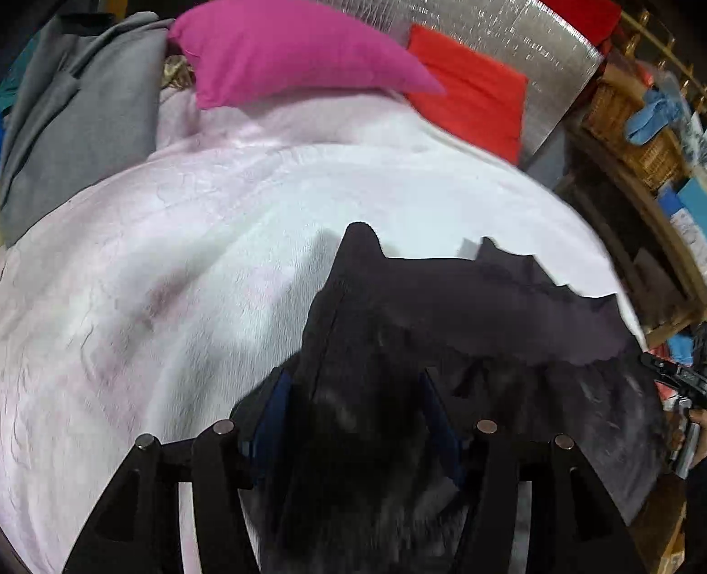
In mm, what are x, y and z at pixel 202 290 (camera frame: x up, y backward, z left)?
(-1, -170, 103)

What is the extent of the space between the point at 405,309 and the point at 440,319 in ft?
0.08

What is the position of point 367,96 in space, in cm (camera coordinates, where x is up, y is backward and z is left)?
(29.7, -35.8, -2.1)

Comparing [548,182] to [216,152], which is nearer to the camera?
[216,152]

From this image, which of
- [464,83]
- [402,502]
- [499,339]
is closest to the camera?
[402,502]

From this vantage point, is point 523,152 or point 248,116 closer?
point 248,116

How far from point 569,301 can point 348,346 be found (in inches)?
9.63

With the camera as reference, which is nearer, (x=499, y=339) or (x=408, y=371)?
(x=408, y=371)

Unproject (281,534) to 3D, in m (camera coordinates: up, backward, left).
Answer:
(-0.098, -0.075, 0.029)

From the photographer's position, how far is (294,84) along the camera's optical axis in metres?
0.26

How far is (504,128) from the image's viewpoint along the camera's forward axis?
1.941ft

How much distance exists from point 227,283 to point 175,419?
9.7 centimetres

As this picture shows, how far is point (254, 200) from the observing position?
9.27 inches

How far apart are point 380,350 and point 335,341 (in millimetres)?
24

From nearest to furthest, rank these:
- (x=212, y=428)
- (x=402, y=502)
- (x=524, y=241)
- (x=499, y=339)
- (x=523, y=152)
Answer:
(x=212, y=428) → (x=402, y=502) → (x=499, y=339) → (x=524, y=241) → (x=523, y=152)

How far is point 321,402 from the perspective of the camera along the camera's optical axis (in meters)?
0.12

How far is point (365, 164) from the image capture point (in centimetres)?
33.7

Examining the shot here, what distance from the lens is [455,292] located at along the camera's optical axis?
0.19 m

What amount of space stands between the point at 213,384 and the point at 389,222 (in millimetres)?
213

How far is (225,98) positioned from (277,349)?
242 millimetres

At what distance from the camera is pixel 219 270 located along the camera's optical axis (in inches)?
7.18

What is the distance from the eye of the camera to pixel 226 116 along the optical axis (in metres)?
0.31

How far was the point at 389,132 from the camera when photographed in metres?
0.38
